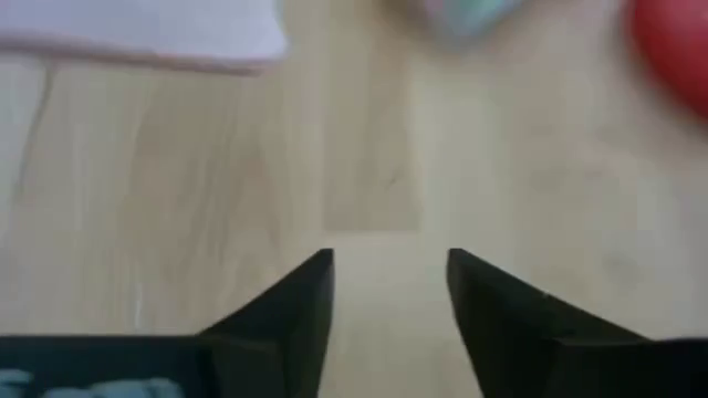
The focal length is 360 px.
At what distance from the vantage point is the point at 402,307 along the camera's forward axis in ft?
0.511

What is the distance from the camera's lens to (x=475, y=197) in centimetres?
17.6

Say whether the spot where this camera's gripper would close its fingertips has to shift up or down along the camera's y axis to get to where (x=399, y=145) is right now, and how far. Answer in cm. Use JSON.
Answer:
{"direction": "up", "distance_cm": 4.7}

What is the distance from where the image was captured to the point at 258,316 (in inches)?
2.53

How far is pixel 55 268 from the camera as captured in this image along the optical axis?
0.149 metres

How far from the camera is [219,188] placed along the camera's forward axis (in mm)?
166

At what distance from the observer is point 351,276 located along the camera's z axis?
0.519ft

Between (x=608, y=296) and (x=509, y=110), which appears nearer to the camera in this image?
(x=608, y=296)

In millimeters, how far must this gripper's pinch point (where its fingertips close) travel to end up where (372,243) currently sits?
55

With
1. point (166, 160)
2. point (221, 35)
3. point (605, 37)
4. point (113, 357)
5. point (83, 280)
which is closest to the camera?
point (113, 357)

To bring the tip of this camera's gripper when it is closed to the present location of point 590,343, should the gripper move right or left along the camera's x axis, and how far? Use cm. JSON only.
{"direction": "right", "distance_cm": 2.6}

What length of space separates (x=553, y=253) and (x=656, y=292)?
0.052m

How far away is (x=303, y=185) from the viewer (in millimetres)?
171

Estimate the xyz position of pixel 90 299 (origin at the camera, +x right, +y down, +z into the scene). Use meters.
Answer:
(-0.109, 0.040, 0.146)

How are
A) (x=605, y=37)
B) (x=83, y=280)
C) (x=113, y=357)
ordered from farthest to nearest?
(x=605, y=37), (x=83, y=280), (x=113, y=357)

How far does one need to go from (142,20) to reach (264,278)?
0.521 feet

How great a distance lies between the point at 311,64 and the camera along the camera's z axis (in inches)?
7.65

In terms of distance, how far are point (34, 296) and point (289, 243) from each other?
4.10 inches

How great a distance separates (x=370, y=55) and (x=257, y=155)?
8.5cm

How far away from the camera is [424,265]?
0.163 m

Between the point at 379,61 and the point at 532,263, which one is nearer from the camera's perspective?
the point at 532,263

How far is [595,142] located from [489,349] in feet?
0.546

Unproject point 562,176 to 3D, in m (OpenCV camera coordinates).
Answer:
(0.107, -0.013, 0.185)

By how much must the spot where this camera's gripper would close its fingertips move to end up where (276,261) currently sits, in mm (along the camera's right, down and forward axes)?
(-46, 8, 48)

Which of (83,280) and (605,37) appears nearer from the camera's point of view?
(83,280)

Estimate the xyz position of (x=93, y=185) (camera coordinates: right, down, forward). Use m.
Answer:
(-0.120, -0.007, 0.162)

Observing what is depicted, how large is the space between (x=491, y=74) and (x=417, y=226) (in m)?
0.102
